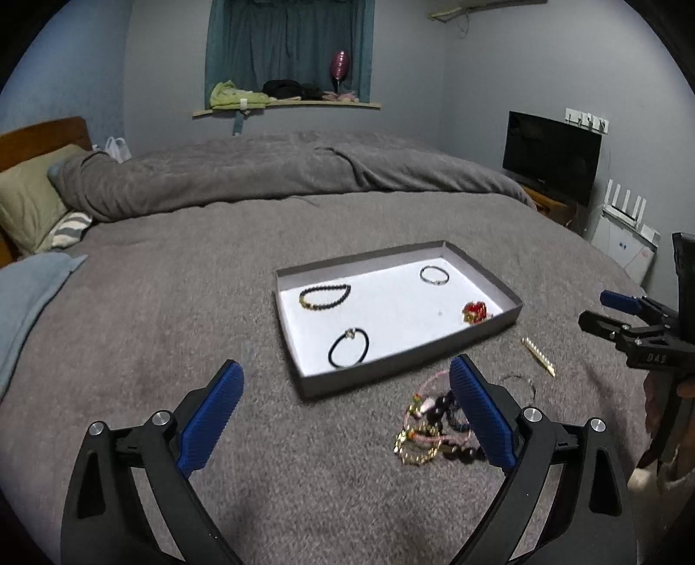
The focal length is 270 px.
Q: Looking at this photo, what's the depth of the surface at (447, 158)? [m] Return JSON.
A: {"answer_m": 0.867}
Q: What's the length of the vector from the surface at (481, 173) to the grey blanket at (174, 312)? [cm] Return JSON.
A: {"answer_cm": 103.9}
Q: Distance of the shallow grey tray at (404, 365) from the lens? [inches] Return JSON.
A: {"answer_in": 10.1}
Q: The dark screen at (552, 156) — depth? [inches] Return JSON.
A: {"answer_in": 43.6}
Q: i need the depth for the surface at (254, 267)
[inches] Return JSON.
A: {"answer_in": 16.8}
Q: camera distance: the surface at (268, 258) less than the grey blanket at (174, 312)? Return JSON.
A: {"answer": false}
